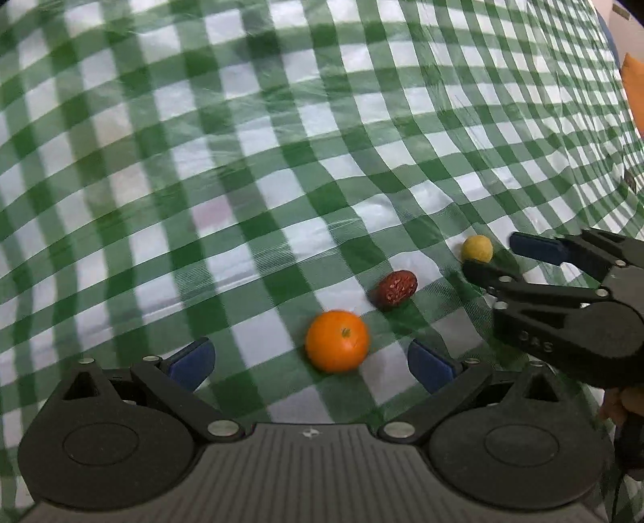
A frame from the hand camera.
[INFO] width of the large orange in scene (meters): 0.036
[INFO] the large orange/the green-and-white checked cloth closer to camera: large orange
